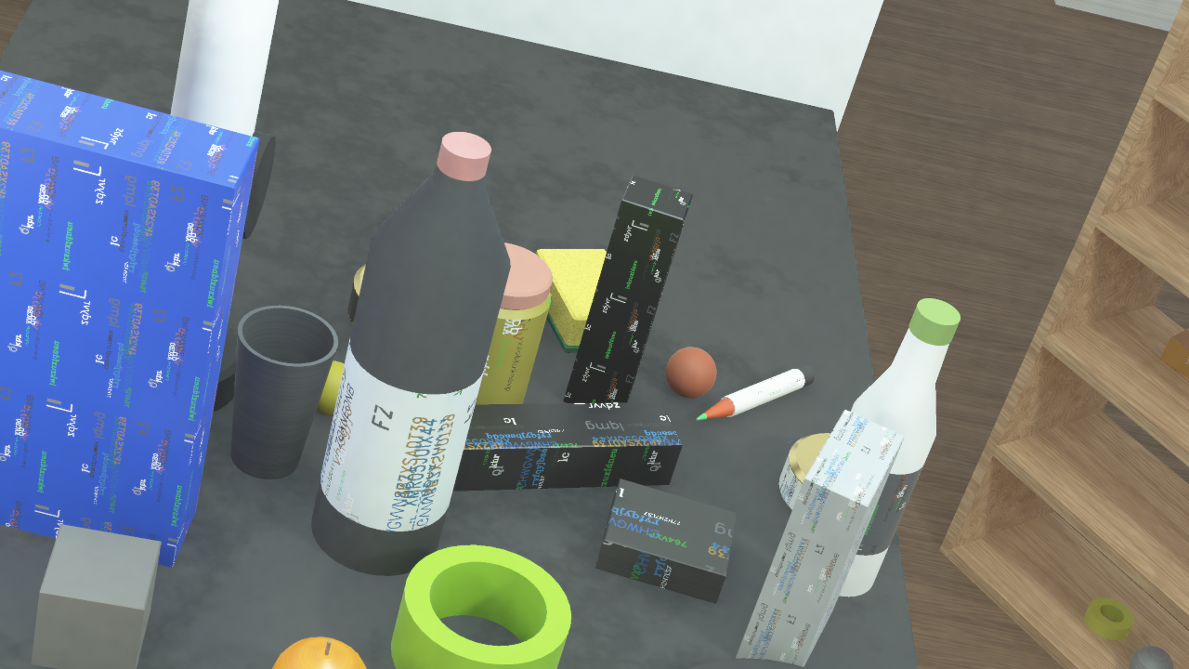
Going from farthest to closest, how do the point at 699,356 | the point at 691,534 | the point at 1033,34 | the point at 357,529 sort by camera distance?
1. the point at 1033,34
2. the point at 699,356
3. the point at 691,534
4. the point at 357,529

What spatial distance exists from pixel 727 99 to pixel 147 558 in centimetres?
96.9

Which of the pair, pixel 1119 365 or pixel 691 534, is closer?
pixel 691 534

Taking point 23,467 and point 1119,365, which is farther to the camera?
point 1119,365

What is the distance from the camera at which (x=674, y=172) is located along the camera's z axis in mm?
1914

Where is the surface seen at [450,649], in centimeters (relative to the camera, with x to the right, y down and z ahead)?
(-8.8, 19.3, 127.2)

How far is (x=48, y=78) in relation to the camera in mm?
1787

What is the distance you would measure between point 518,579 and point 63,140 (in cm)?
40.6

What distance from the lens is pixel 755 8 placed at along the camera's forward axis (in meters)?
2.031

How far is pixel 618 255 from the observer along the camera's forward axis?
150.7 centimetres

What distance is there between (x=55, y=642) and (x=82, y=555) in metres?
0.054

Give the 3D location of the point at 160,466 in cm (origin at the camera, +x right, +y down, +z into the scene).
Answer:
(-27.1, 8.3, 129.5)

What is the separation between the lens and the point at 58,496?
1317 mm

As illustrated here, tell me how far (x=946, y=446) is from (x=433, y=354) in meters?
1.761

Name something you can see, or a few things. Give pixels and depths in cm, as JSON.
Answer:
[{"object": "block", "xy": [95, 600], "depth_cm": 121.7}]

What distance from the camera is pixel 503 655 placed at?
1280 mm

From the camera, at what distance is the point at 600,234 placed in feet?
5.890

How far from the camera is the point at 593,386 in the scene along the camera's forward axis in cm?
157.3
